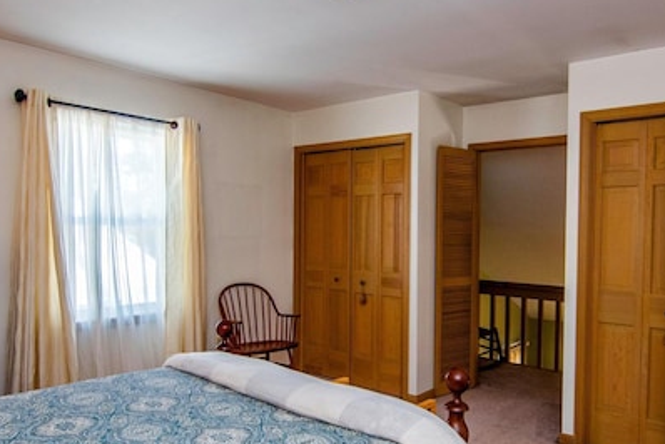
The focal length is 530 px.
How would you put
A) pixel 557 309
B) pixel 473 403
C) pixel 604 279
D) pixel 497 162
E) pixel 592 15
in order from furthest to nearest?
pixel 497 162 → pixel 557 309 → pixel 473 403 → pixel 604 279 → pixel 592 15

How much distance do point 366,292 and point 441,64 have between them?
6.42 ft

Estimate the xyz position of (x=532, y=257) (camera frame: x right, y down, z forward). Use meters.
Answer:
(2.32, 0.42, 5.90)

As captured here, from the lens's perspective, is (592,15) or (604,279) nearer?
(592,15)

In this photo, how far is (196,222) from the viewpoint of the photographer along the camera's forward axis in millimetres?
4132

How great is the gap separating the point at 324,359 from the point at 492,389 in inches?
59.2

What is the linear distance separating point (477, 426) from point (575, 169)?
187 centimetres

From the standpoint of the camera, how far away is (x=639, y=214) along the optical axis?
9.82 ft

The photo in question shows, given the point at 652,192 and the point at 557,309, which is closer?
the point at 652,192

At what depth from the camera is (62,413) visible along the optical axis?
200 cm

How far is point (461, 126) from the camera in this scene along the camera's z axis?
4515mm

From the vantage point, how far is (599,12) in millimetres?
2499

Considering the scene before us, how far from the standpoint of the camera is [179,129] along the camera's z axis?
4.11 meters

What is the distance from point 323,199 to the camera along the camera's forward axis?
4838 millimetres

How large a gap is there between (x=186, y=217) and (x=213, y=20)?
5.35 ft

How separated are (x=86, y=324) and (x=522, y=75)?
3332mm

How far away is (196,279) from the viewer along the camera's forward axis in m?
4.12

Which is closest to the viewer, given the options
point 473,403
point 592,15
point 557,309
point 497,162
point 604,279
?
point 592,15

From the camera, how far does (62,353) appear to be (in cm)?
343

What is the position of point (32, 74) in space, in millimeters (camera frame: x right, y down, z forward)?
(-1782, -880, 3510)

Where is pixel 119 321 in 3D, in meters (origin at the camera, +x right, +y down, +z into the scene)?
(-1.43, 0.69, 3.79)

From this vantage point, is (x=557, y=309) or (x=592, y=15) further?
(x=557, y=309)

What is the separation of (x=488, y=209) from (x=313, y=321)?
8.81ft
